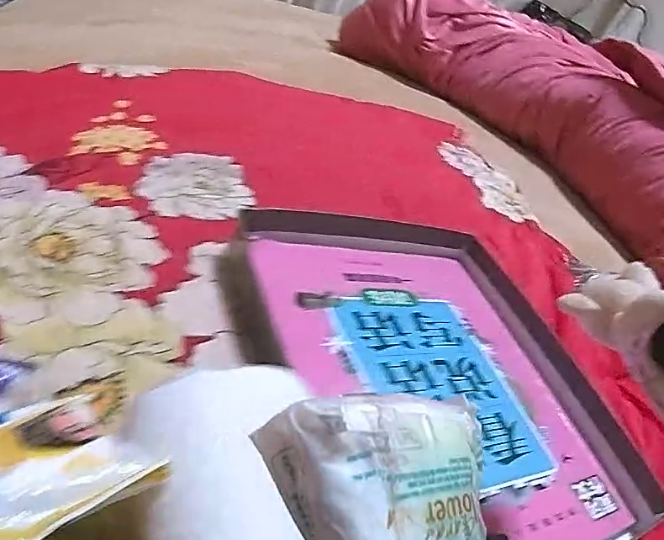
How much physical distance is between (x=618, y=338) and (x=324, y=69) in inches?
35.33

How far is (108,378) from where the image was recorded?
0.847 ft

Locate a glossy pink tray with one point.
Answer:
(431, 368)

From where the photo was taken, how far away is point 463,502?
9.1 centimetres

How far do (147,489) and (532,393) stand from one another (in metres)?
0.293

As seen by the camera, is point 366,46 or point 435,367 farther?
point 366,46

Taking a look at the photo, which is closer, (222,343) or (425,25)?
(222,343)

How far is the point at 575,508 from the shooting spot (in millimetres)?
275

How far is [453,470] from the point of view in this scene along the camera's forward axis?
9.3cm

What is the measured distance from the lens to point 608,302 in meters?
0.198

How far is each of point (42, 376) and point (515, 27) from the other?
3.828 feet

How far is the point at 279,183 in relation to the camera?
50.6 centimetres

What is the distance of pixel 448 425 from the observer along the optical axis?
0.097 m

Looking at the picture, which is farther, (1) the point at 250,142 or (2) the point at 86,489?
(1) the point at 250,142

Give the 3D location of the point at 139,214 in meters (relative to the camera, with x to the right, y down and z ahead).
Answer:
(-0.157, -0.053, 0.403)

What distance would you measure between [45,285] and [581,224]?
0.743 meters

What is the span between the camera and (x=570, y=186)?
36.03 inches

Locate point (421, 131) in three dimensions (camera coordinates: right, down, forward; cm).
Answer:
(12.6, -21.5, 76.4)
